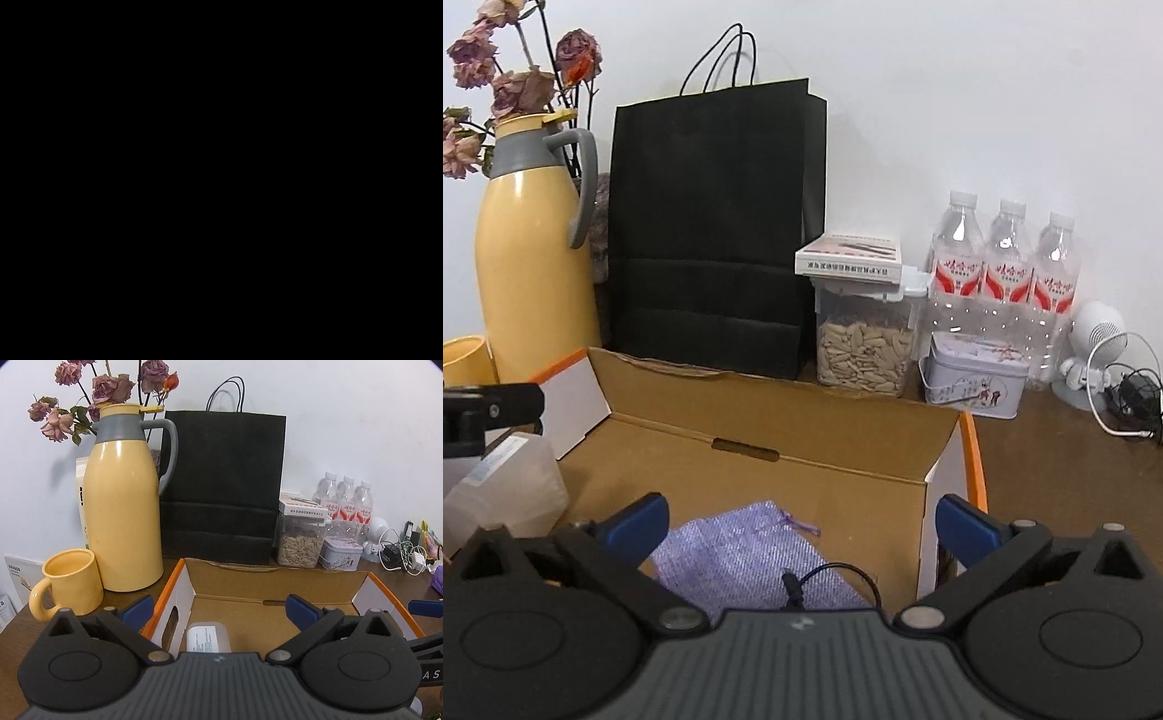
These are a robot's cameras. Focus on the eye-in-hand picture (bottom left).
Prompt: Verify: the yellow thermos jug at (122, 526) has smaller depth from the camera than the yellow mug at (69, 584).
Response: No.

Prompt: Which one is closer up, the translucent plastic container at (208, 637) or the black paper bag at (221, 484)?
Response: translucent plastic container

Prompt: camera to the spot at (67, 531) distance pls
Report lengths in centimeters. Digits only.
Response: 57.1

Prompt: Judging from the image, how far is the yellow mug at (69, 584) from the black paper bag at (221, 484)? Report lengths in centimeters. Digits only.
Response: 33.3

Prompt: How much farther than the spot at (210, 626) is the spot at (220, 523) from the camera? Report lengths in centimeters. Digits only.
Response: 24.3

